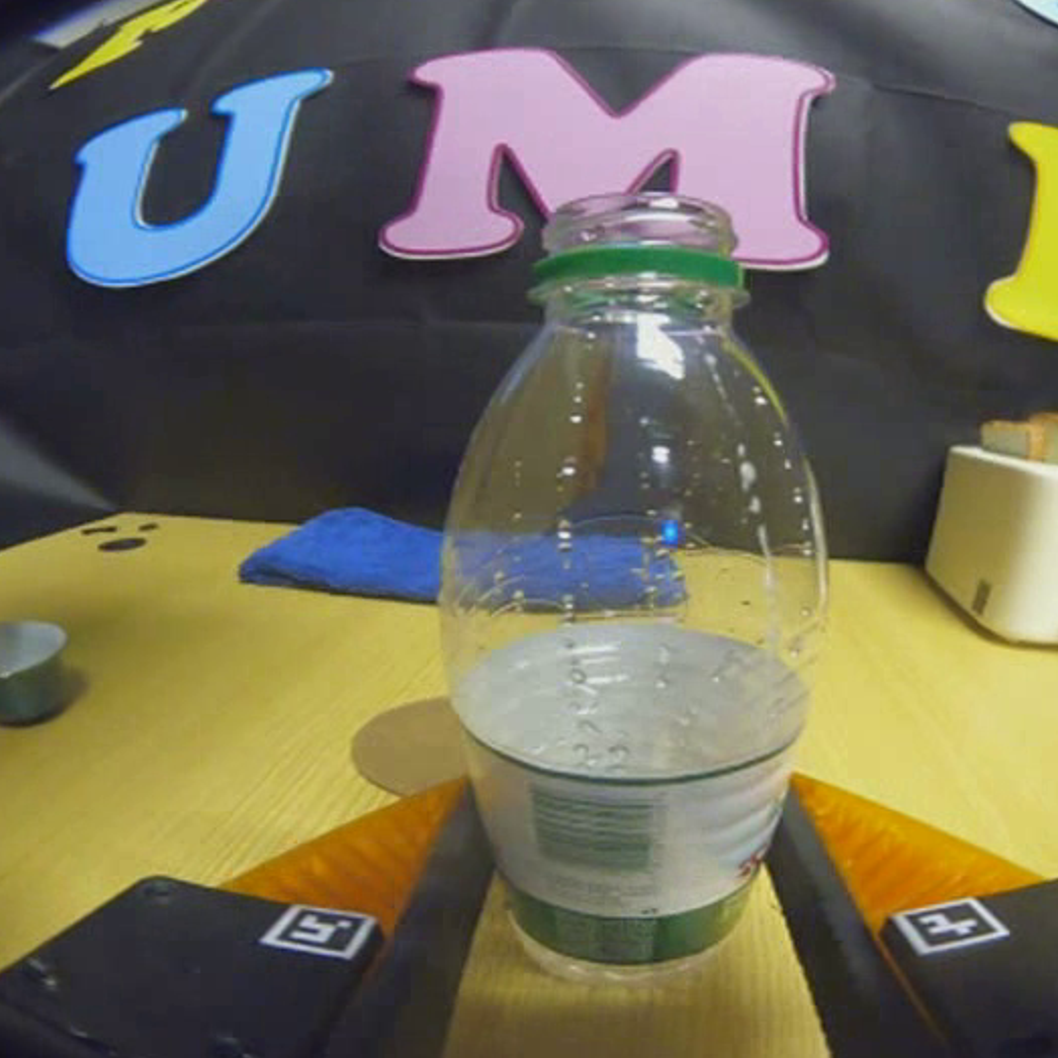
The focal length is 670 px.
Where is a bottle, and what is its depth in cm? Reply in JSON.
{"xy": [634, 559], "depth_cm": 9.2}
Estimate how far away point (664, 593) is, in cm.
9.3
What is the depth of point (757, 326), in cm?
59.2
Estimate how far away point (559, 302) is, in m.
0.096
